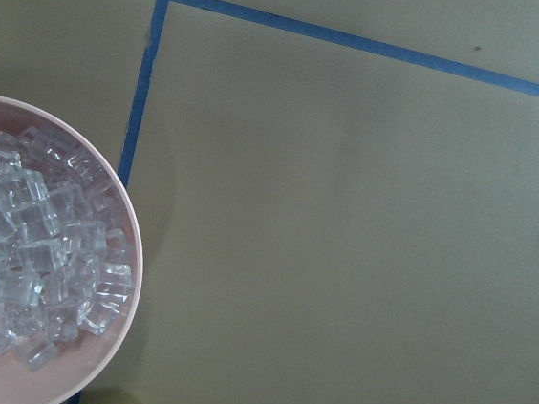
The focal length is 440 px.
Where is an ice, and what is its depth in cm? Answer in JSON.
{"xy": [34, 350], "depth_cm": 31.8}
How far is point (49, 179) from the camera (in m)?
0.302
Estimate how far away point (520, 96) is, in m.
0.372
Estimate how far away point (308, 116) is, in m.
0.365
